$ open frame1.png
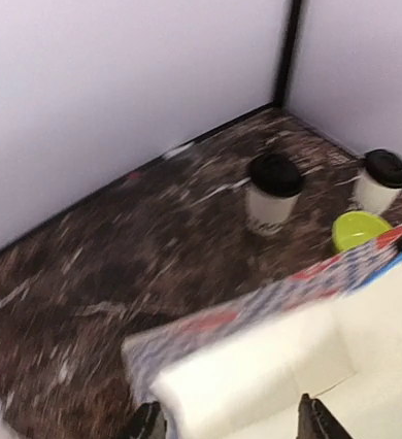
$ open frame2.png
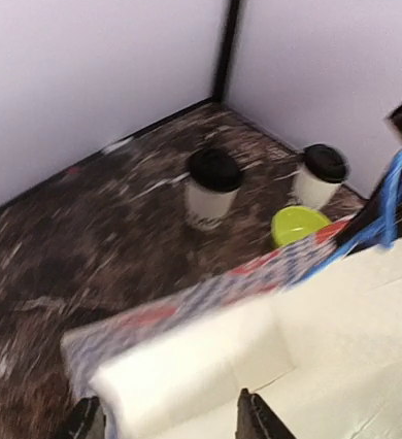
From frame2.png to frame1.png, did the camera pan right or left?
left

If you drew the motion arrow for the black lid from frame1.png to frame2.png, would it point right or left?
left

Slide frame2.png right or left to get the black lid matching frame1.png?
right

